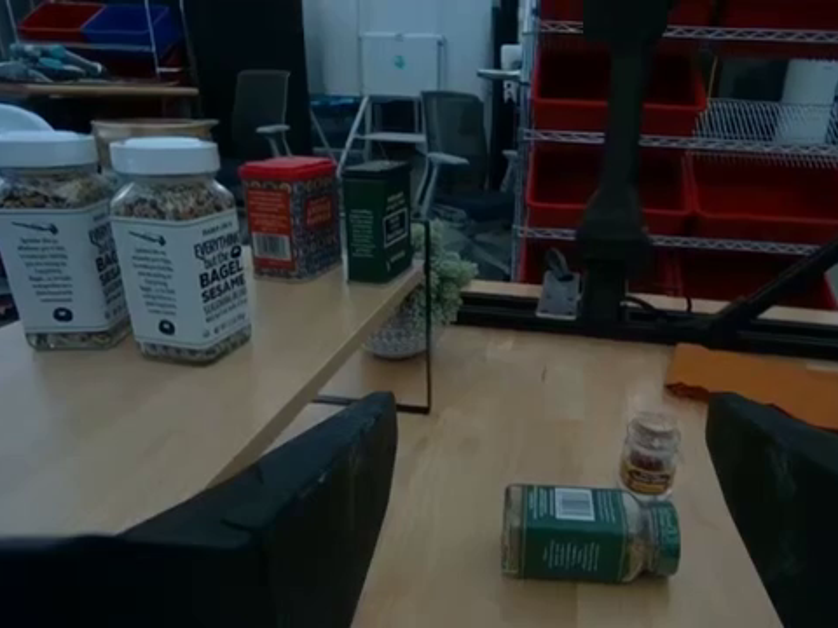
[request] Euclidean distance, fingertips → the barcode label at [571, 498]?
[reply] 26.6 cm.
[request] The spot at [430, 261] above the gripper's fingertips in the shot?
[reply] Yes.
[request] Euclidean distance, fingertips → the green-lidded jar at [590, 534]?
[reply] 25.1 cm.
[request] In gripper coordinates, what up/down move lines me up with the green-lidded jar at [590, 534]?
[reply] Down: 17.8 cm.
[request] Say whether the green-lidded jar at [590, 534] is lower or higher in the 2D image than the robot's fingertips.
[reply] Lower.
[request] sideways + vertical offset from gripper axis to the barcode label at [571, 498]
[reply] Right: 3.2 cm / down: 17.2 cm.
